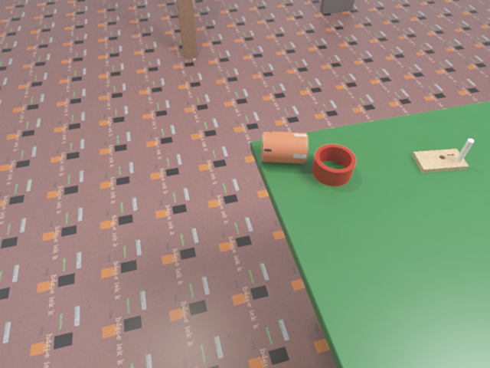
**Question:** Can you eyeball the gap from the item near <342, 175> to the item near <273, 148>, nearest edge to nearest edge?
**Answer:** 1.7 cm.

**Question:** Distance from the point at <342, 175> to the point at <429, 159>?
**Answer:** 25.1 cm.

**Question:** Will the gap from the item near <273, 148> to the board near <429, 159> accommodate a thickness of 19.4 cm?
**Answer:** Yes.

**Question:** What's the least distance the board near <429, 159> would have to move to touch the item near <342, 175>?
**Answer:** 17.3 cm.

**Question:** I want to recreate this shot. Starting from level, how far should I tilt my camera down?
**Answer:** 48 deg.

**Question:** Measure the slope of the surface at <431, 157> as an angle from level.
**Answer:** 0 deg.

